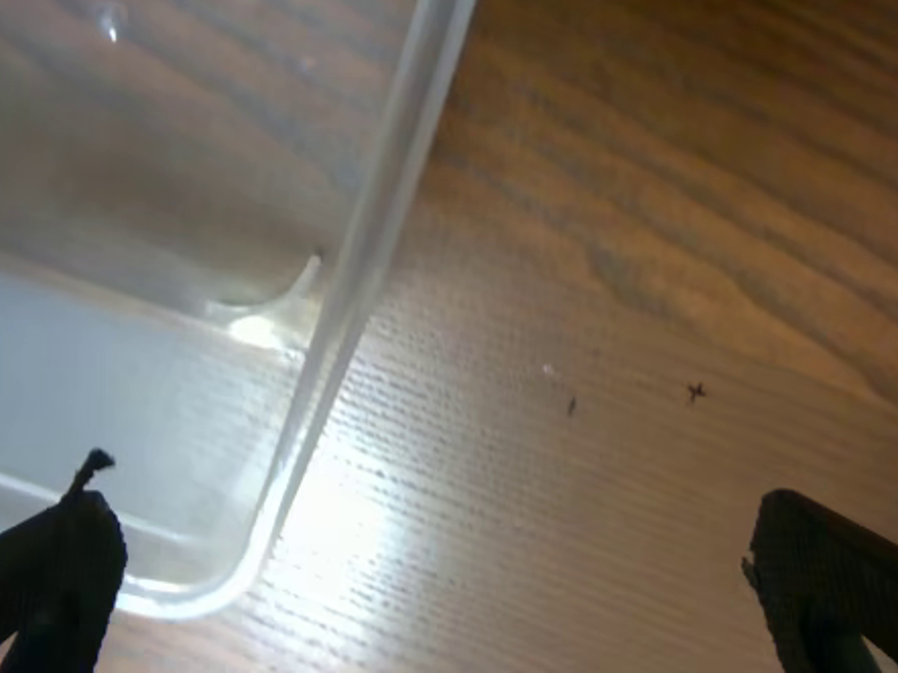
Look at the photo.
Up-down offset from the TCP line to the container located at [114, 123], per the wrist camera?
(a) down: 39 millimetres
(b) up: 39 millimetres
Answer: b
hmm, the container located at [114, 123]... left of my hand or right?
(a) right
(b) left
Answer: b
What is the distance between the camera and the container located at [114, 123]?
(a) 35 millimetres
(b) 193 millimetres
(c) 62 millimetres
(d) 110 millimetres
Answer: b
